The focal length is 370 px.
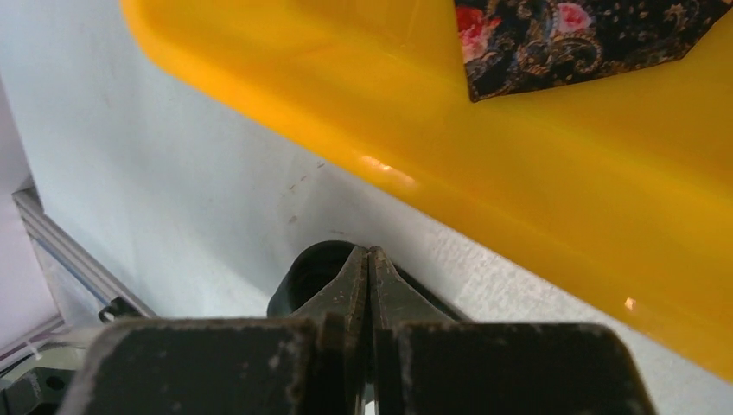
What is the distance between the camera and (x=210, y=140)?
0.223 meters

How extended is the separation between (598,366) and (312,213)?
181 mm

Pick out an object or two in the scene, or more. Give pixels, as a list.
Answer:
- black floral tie (562, 35)

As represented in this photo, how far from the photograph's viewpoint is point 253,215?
0.233 m

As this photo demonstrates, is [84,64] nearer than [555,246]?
No

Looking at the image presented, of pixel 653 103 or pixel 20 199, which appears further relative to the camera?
pixel 20 199

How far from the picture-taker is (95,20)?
23.1 cm

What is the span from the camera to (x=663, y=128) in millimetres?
107

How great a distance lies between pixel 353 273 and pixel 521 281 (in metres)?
0.084

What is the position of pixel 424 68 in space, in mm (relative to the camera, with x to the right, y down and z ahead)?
(20, -50, 134)

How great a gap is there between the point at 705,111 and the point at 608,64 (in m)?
0.029

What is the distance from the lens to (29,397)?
151mm

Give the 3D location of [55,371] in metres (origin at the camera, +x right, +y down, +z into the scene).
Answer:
(-0.143, 0.074, 0.167)

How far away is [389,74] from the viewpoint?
127mm

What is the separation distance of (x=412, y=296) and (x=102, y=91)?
0.936 ft

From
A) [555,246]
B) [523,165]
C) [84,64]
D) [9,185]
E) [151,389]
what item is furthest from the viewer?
[9,185]

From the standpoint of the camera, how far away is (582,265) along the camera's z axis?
0.077 metres

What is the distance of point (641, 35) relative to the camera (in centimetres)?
9.8
